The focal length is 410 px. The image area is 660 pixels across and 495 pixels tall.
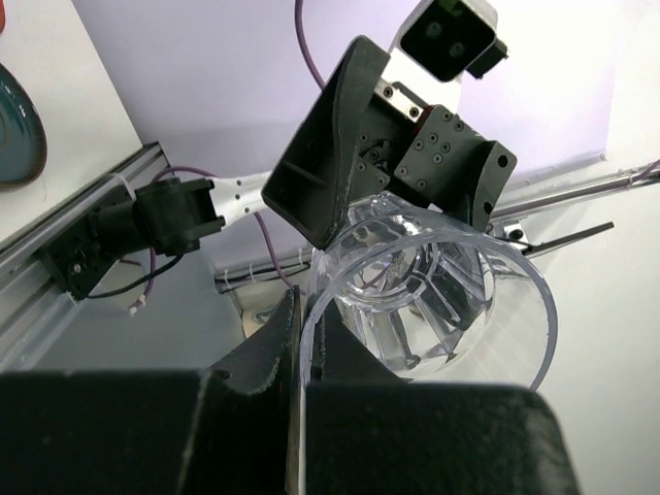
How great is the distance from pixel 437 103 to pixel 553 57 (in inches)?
24.76

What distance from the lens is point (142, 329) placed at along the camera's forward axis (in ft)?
1.782

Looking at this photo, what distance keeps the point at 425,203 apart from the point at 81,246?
15.46 inches

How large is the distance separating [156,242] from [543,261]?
0.818 meters

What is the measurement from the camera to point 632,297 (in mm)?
965

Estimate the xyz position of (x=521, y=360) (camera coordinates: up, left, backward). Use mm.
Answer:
(-39, -69, -143)

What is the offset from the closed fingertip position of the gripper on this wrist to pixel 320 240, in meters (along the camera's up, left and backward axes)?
(0.021, -0.003, -0.006)

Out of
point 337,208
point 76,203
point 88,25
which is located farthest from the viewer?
point 88,25

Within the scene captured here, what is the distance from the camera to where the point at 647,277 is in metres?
0.937

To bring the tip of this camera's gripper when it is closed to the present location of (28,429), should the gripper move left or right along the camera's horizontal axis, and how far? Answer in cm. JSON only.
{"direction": "left", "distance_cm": 1.7}

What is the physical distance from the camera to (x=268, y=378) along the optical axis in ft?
0.232

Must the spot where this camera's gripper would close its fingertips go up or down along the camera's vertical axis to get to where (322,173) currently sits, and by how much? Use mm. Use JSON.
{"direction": "up", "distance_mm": 53}

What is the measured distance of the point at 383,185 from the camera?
9.17 inches

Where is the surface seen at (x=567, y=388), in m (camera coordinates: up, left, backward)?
(-0.385, -0.665, -1.112)

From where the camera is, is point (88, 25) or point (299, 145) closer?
point (299, 145)

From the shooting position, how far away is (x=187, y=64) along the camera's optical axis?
2.206 ft

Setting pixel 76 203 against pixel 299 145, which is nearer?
pixel 299 145

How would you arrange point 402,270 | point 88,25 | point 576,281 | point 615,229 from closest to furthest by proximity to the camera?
point 402,270 → point 88,25 → point 615,229 → point 576,281

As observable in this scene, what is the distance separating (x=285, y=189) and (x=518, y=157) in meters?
0.729

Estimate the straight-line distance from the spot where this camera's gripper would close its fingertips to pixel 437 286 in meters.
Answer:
0.063

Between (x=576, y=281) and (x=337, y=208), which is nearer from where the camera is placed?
(x=337, y=208)

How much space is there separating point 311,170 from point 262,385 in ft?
0.487

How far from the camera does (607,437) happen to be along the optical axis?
1.226 m

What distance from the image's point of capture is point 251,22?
647 millimetres

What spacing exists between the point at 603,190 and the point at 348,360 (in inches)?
35.12

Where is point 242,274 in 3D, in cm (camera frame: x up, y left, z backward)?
(-5.3, 18.2, -85.9)

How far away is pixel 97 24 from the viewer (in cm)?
63.5
